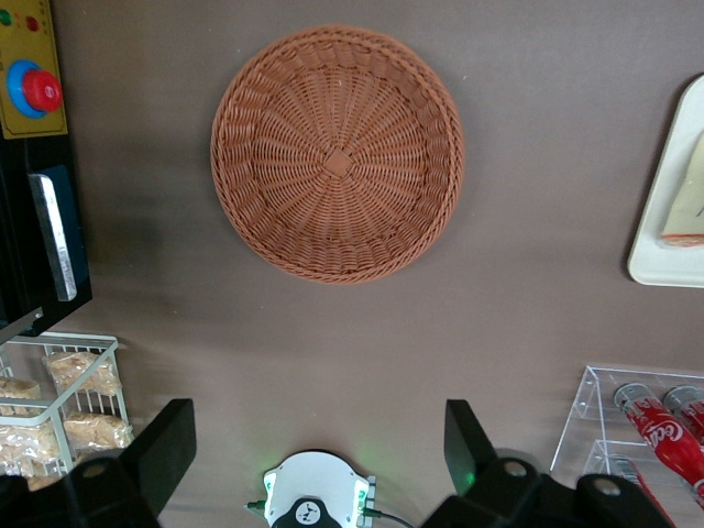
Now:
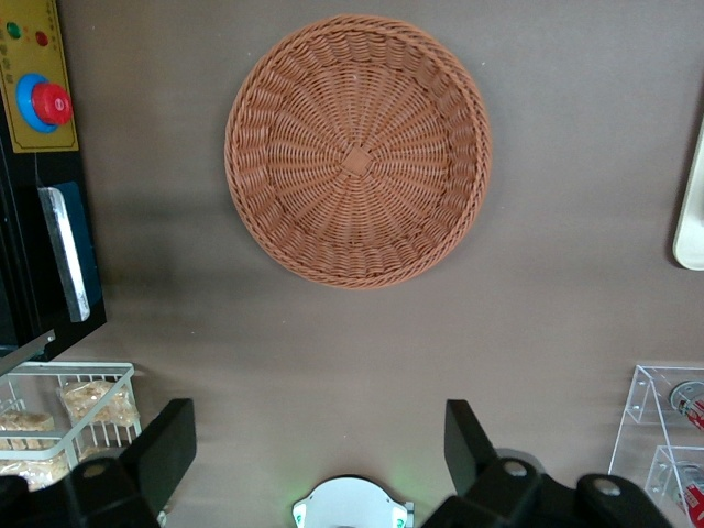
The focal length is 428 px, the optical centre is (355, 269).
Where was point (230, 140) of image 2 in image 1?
[216, 136]
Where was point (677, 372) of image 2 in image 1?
[622, 374]
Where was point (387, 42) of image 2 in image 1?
[372, 54]
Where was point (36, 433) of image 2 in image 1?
[24, 401]
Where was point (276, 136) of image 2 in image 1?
[262, 134]
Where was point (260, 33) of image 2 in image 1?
[250, 32]
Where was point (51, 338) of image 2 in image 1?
[39, 315]
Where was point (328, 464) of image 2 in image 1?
[298, 438]
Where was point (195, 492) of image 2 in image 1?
hidden
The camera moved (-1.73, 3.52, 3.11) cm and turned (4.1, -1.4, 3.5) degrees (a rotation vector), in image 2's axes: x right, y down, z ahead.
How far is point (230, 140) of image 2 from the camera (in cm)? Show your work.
In image 1: (216, 136)
Lens distortion: small
Without the rotation = (216, 136) rotated by (-4.1, 1.4, -3.5) degrees = (223, 178)
Parallax in y = 178 − 140 = 38 px
Pixels from centre = 178 − 269 = -91 px
Depth = (focal length × move down − pixels from centre × move ahead) ÷ parallax = (428 × 3.52 − (-91) × 3.11) ÷ 38 = (1506.56 − (-283.01)) ÷ 38 = 1789.57 ÷ 38 = 47.1 cm
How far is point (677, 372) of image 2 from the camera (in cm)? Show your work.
In image 1: (622, 374)
Lens distortion: small
Without the rotation = (622, 374) rotated by (-4.1, 1.4, -3.5) degrees = (649, 391)
Parallax in x = 649 − 677 = -28 px
Pixels from centre = 649 − 355 = 294 px
Depth = (focal length × move right − pixels from centre × move ahead) ÷ parallax = (428 × (-1.73) − 294 × 3.11) ÷ (-28) = (-740.44 − 914.34) ÷ (-28) = -1654.78 ÷ (-28) = 59.1 cm
